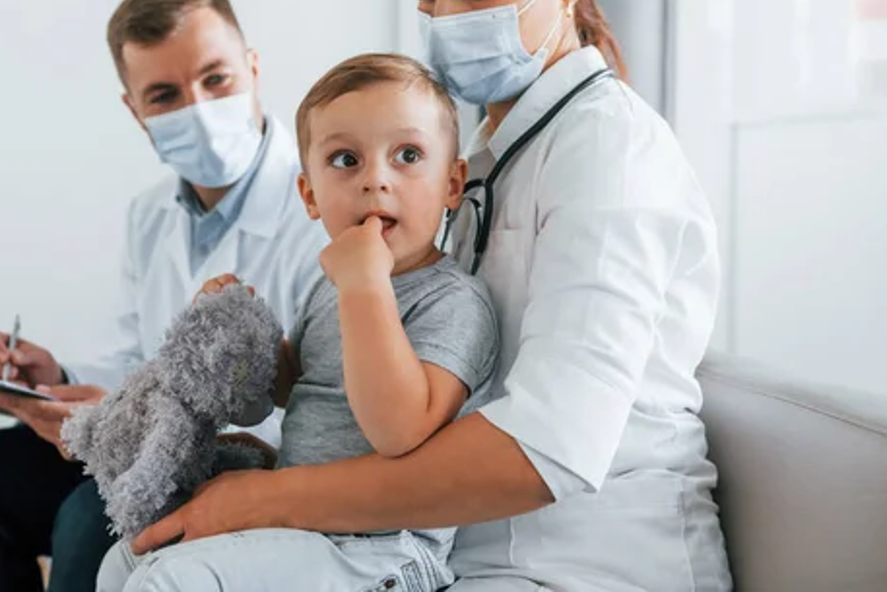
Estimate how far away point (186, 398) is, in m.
1.31
